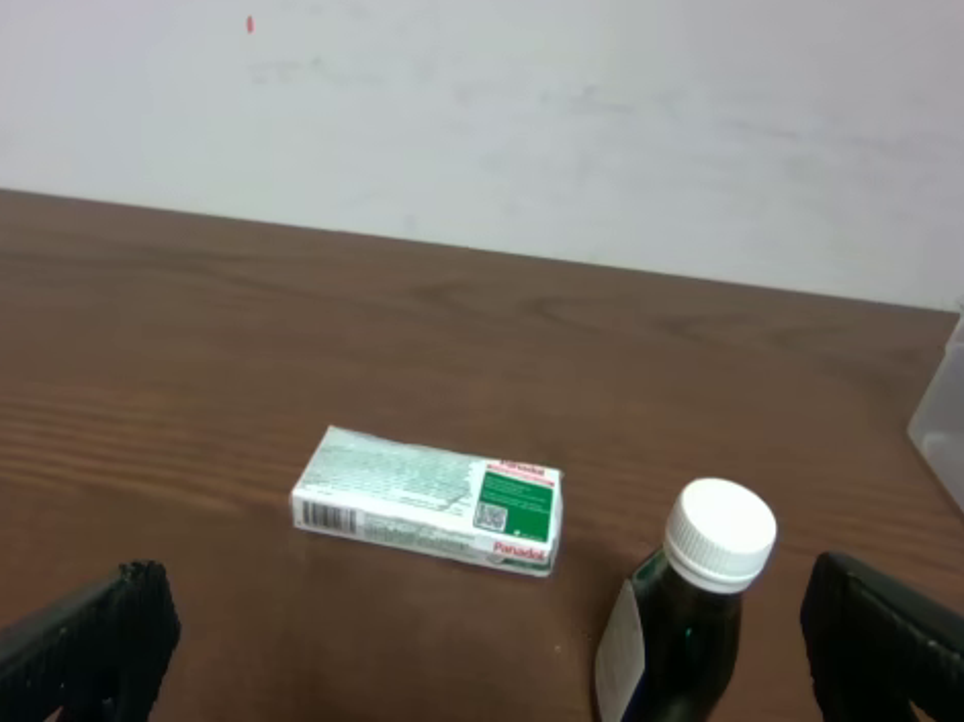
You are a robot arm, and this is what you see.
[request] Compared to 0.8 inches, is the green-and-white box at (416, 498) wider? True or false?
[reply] true
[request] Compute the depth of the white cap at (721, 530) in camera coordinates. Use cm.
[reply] 19.5 centimeters
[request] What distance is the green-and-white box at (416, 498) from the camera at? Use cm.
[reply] 30.5 centimeters
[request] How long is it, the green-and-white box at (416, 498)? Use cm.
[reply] 12.2 centimeters
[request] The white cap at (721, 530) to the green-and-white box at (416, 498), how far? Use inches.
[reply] 5.9 inches
